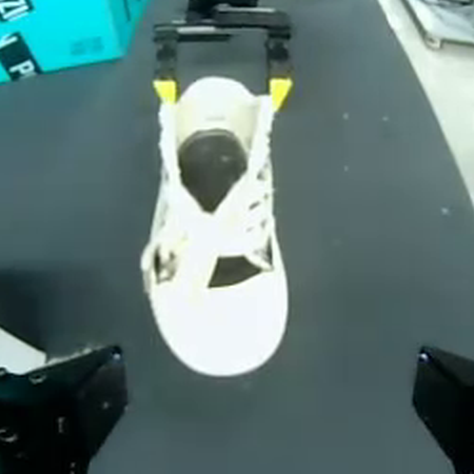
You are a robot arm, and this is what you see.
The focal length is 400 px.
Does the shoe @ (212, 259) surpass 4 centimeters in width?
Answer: Yes
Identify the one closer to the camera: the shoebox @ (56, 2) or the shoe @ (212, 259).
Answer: That's the shoe.
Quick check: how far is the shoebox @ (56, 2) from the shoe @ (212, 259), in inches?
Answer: 15 inches or so.
